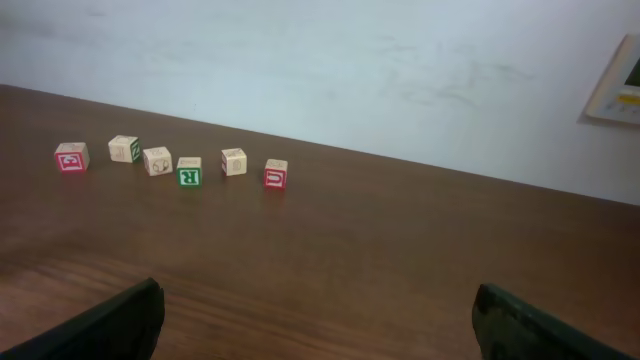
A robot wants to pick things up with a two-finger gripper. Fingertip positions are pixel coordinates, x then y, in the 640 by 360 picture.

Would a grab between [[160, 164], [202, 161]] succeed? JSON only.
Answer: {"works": false, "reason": "finger_hits_object"}

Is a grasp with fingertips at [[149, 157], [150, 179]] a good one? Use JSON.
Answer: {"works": true}

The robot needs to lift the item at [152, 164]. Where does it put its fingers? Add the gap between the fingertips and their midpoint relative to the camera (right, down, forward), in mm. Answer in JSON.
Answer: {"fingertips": [[136, 168], [180, 166]], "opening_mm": 58, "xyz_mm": [-229, -16, 466]}

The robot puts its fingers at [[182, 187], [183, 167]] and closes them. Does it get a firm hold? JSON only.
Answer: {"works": true}

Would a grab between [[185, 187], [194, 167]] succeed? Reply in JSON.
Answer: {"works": true}

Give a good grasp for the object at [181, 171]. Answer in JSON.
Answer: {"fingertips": [[187, 190], [203, 166]]}

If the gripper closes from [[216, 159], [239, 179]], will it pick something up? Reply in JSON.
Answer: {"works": true}

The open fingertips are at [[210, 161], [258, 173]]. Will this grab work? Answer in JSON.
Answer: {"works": true}

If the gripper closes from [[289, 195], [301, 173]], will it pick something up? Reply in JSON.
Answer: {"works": false, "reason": "misses"}

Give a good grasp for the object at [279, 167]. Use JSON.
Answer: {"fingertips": [[252, 185], [297, 175]]}

